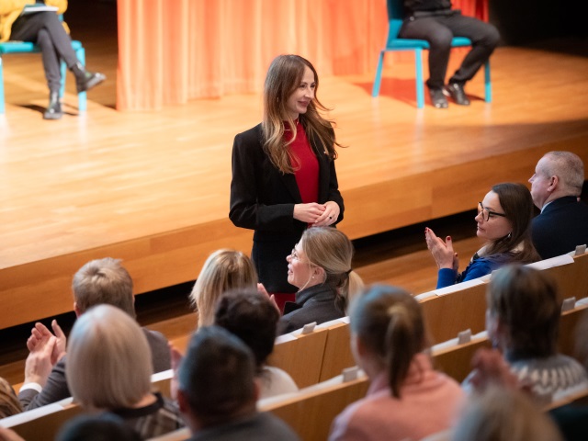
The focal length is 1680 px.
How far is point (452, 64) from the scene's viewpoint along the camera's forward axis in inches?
499

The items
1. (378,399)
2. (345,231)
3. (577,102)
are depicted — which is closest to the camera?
(378,399)

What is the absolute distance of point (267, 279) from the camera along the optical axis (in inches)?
217

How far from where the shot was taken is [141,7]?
400 inches

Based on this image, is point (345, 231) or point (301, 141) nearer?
point (301, 141)

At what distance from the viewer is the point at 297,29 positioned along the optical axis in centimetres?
1155

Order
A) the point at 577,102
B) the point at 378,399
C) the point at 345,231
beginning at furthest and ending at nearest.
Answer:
1. the point at 577,102
2. the point at 345,231
3. the point at 378,399

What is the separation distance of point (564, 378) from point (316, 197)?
2246mm

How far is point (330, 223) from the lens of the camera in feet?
17.7

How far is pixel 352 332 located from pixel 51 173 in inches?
206

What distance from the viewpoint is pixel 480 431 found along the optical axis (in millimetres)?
2434

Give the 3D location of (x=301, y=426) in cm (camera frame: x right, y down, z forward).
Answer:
(2, 45, 366)

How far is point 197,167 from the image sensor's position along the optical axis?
8.56 m

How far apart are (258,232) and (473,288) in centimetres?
88

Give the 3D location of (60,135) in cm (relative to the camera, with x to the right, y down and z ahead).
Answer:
(-131, -48, 943)

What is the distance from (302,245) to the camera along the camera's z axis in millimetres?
4984

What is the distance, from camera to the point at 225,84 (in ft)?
36.6

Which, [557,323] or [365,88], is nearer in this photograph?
[557,323]

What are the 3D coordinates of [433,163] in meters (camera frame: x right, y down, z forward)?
(0.72, -0.30, 8.68)

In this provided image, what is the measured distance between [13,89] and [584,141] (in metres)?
3.97

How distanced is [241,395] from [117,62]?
32.9ft

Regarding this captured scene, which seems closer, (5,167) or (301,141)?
(301,141)

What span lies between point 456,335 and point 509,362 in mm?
1759
